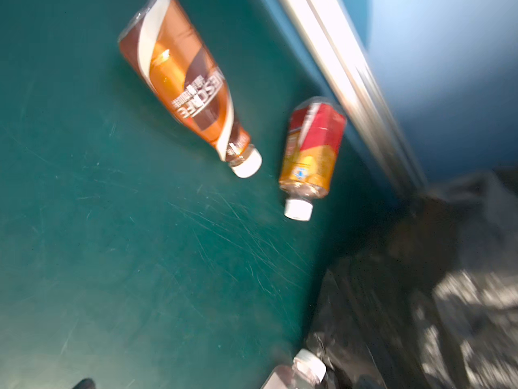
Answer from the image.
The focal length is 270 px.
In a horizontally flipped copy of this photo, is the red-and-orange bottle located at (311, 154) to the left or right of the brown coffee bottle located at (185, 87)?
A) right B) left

B

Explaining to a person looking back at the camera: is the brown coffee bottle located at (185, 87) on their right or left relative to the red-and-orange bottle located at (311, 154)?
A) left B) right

B

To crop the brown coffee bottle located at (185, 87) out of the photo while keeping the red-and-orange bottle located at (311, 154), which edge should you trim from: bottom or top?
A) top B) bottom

A

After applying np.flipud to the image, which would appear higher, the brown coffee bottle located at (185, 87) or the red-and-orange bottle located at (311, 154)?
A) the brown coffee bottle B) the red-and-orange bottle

B

